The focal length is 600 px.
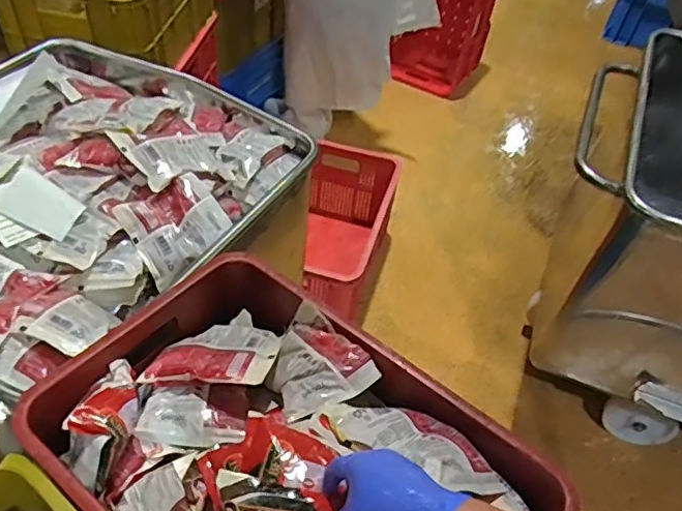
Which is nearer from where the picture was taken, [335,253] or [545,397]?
[545,397]

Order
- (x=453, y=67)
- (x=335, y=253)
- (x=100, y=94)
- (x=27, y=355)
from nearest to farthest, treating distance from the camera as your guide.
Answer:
(x=27, y=355), (x=100, y=94), (x=335, y=253), (x=453, y=67)

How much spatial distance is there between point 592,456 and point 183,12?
4.685 ft

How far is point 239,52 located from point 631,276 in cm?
131.5

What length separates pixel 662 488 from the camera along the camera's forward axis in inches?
54.36

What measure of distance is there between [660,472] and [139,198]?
1.293m

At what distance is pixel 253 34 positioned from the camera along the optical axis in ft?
6.455

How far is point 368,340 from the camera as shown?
0.691m

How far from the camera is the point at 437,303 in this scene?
1606 millimetres

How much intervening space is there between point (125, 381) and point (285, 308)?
0.222 m

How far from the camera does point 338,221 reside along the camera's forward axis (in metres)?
1.816

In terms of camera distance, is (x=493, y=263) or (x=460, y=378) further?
(x=493, y=263)

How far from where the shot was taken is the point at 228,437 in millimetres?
662

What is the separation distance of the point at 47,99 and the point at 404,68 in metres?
1.599

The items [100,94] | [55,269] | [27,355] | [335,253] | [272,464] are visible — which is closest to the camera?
[272,464]

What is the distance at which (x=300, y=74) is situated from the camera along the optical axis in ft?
6.305

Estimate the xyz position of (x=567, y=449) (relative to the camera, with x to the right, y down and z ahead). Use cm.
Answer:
(54.3, 47.3, 144.5)

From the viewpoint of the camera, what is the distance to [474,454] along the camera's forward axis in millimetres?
614

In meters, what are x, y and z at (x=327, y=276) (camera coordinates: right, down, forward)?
(-0.034, 0.055, 1.391)

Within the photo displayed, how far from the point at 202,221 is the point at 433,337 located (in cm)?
82.3

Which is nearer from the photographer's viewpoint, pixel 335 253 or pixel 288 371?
pixel 288 371

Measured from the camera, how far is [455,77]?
2339 millimetres

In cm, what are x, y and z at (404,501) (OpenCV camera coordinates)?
(4.6, 18.0, 42.3)
